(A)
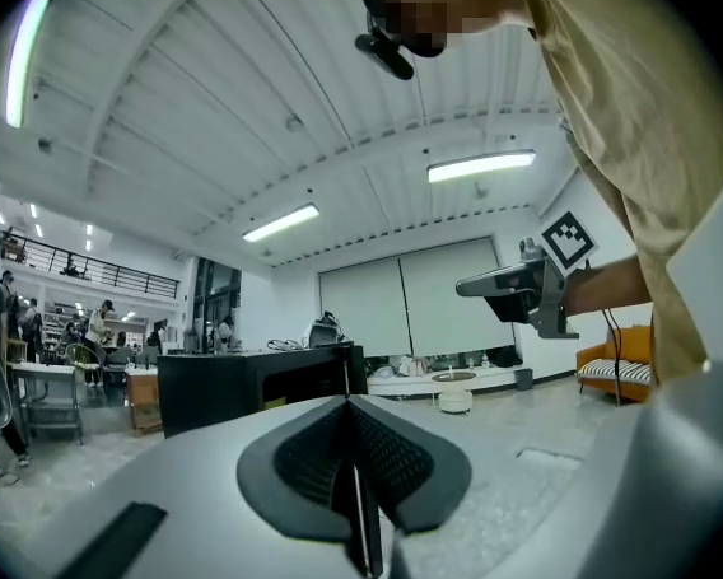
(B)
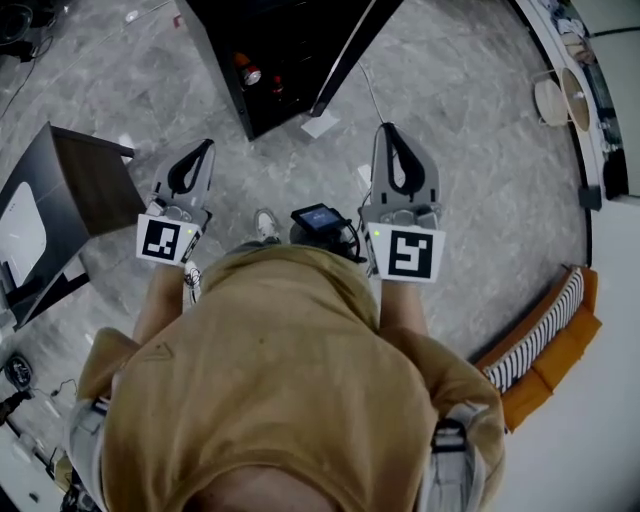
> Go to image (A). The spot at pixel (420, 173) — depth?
~211 centimetres
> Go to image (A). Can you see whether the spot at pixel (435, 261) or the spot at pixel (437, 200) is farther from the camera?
the spot at pixel (435, 261)
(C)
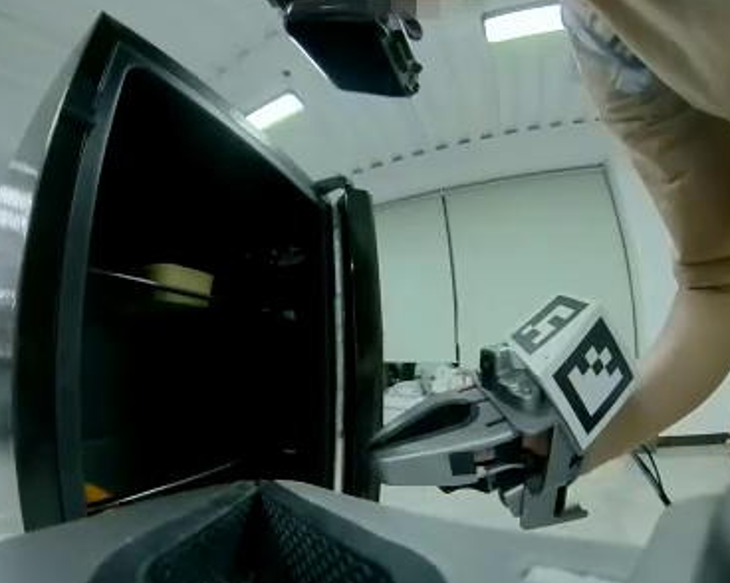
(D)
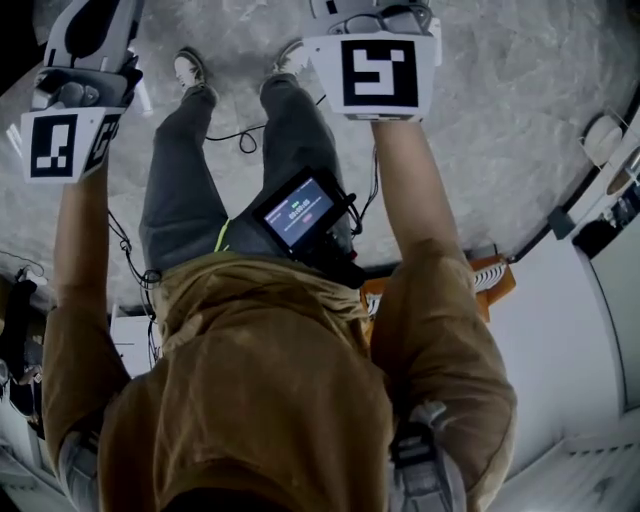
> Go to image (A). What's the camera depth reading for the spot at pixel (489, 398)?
~229 centimetres
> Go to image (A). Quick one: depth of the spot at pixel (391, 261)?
~357 centimetres
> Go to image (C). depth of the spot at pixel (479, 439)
~19 centimetres
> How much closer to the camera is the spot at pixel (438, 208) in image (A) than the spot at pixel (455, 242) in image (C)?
65 centimetres
